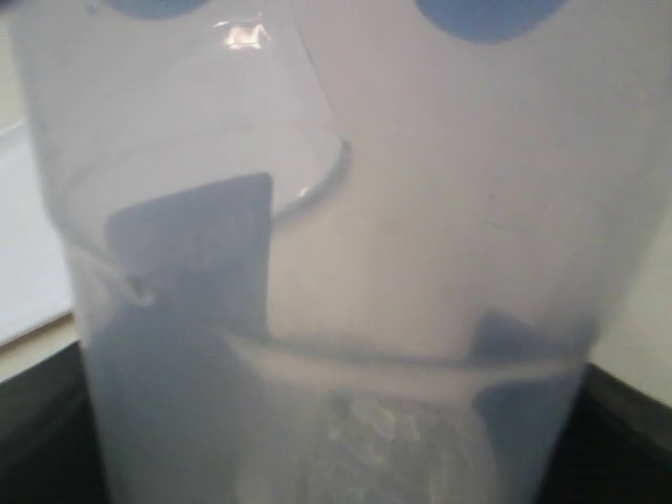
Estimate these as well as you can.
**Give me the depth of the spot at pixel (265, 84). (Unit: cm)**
30.3 cm

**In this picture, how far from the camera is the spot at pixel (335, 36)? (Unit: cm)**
30.6 cm

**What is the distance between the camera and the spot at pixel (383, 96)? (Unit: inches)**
11.5 in

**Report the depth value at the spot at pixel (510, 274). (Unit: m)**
0.242 m

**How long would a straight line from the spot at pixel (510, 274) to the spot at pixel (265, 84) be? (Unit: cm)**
17.3 cm

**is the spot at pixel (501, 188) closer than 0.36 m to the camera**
yes

